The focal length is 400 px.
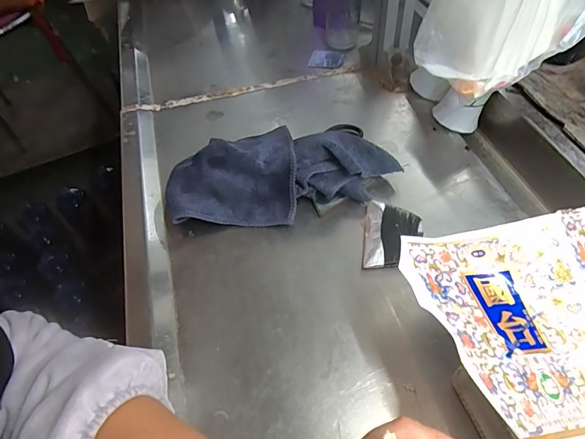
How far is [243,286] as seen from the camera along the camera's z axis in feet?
1.281

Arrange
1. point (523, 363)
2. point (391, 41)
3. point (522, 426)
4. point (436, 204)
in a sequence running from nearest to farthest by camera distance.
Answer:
1. point (522, 426)
2. point (523, 363)
3. point (436, 204)
4. point (391, 41)

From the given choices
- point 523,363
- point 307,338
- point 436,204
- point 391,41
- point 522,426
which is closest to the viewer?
point 522,426

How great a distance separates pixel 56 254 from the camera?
0.995 meters

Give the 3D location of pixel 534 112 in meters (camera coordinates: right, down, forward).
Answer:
(0.288, -0.127, 0.474)

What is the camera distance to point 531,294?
1.005 ft

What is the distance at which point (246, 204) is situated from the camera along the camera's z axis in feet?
1.447

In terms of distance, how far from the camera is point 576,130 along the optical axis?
0.440 m

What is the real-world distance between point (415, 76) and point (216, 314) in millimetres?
433

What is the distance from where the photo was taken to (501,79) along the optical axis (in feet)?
1.069

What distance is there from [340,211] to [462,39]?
0.214 meters

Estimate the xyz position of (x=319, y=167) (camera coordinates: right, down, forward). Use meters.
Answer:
(0.029, -0.056, 0.431)

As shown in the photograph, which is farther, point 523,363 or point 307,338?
point 307,338

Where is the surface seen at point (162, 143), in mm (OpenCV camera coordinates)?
(-178, -104, 547)

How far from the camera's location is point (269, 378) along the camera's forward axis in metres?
0.331

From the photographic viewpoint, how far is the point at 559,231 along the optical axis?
32.2 centimetres

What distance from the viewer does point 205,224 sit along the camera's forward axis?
436 millimetres

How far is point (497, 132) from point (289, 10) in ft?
1.460

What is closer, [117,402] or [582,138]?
[117,402]

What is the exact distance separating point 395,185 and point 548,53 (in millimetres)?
189

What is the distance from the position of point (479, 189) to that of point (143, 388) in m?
0.392

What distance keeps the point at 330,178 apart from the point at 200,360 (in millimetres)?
221

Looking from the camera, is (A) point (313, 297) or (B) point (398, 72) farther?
(B) point (398, 72)
